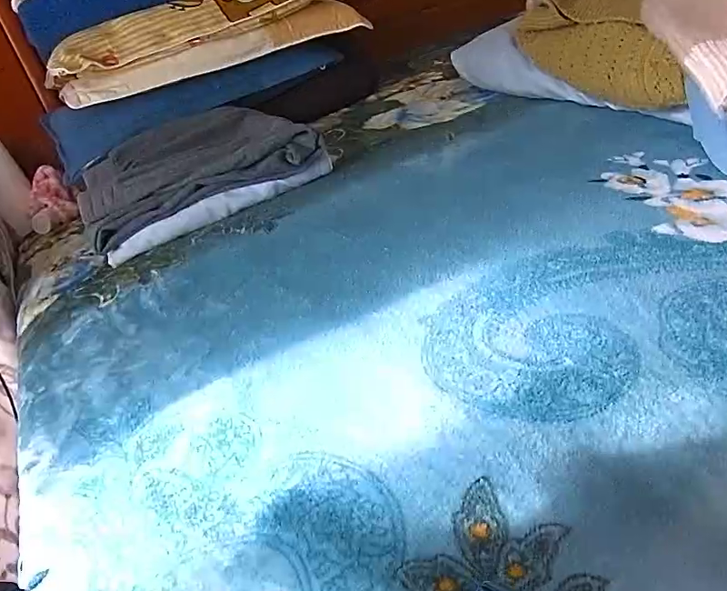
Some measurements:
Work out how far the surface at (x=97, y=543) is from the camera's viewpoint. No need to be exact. I'd estimate 31 cm.
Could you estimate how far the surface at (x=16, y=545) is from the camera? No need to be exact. Looks like 77 cm.
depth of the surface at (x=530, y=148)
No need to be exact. It's 62 cm away.
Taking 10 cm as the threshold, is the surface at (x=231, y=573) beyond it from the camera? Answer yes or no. yes
